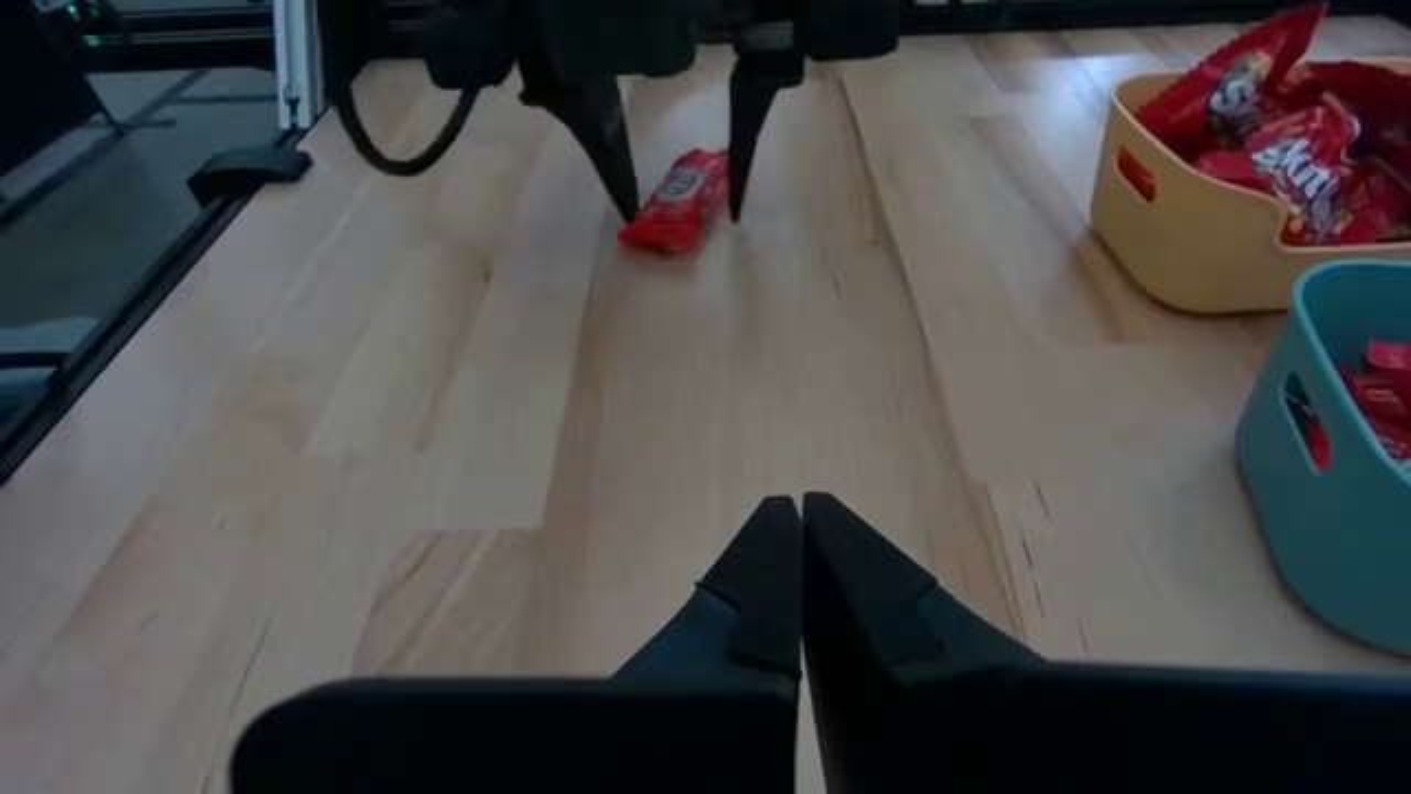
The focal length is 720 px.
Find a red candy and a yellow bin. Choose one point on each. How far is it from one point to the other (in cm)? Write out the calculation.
Red candy: at (669, 228), depth ≈ 32.8 cm
Yellow bin: at (1193, 241), depth ≈ 26.1 cm
Gap in the image plane ≈ 19.7 cm
Depth gap = 32.8 - 26.1 = 6.7 cm
Straight-line distance = √(gap in the image plane² + depth gap²) = √(19.7² + 6.7²) = 20.8 cm
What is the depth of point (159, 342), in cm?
30.3
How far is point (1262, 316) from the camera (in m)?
0.282
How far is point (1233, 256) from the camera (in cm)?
25.7
